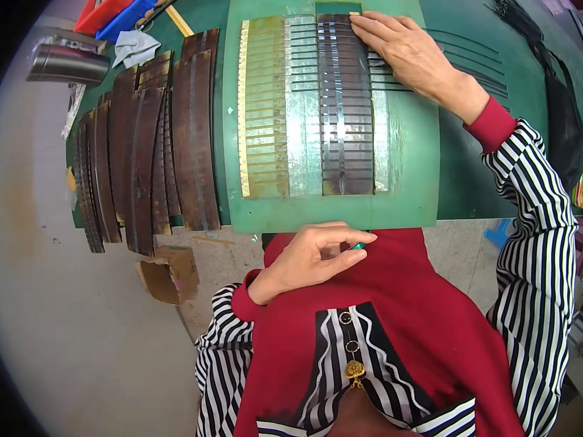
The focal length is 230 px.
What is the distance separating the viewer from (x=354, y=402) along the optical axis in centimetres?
12.8

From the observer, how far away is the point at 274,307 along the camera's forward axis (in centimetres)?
24.5

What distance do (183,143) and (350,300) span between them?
29.3cm

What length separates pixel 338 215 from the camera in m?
0.296

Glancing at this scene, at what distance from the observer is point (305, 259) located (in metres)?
0.250

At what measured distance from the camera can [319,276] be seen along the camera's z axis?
24.6 centimetres

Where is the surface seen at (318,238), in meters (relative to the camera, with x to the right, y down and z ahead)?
(0.031, 0.023, 0.254)

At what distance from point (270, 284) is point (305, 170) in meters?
0.150

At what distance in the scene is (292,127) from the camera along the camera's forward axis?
0.886 ft

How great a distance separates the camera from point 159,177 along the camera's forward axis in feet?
0.949

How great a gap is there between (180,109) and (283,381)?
35.9 cm

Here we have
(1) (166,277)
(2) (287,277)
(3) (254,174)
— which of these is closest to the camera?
(2) (287,277)

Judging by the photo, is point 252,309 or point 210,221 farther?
point 210,221

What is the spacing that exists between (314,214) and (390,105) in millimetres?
181

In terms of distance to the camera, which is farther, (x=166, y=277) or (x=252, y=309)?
(x=166, y=277)

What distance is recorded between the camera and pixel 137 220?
0.304m

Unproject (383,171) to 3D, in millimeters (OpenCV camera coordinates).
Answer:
(119, -62, 272)

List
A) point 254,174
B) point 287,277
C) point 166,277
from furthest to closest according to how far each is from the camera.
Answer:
point 166,277, point 254,174, point 287,277

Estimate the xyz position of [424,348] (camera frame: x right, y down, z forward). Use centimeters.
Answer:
(10.8, 11.0, 13.9)

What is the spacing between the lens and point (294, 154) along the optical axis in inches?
10.98

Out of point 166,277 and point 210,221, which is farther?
point 166,277

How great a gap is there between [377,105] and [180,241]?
47.97 inches

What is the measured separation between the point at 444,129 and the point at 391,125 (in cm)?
8.8
